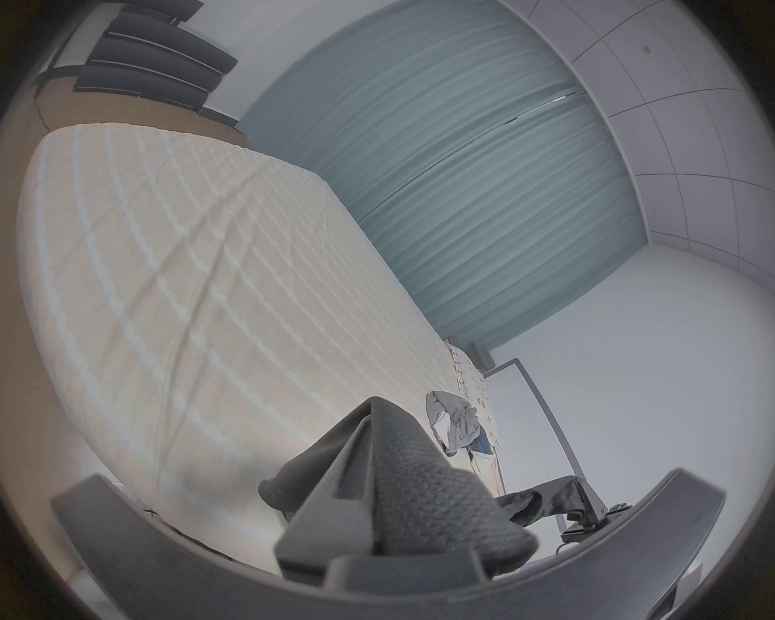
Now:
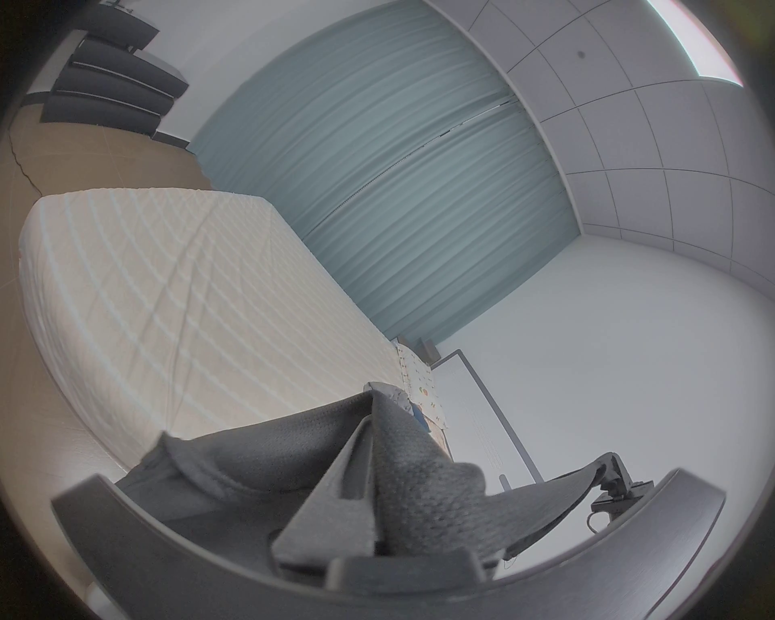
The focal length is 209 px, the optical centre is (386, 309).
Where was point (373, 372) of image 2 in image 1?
[433, 378]
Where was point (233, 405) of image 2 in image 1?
[268, 428]
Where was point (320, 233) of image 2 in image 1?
[375, 219]
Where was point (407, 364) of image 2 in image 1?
[462, 370]
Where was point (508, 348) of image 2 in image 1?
[573, 363]
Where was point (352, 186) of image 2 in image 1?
[413, 169]
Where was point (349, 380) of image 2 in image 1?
[412, 388]
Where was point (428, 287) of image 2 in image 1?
[488, 286]
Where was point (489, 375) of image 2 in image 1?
[550, 391]
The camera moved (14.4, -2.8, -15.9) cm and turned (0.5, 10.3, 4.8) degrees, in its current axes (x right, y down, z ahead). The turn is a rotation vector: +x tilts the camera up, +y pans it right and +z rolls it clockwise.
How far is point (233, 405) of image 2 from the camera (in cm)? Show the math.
Match in image 1: (268, 428)
Lens distortion: too large to triangulate
Depth by eye ≈ 36.8 cm
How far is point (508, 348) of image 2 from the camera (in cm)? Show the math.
Match in image 1: (573, 363)
Lens distortion: too large to triangulate
Depth by eye ≈ 156.9 cm
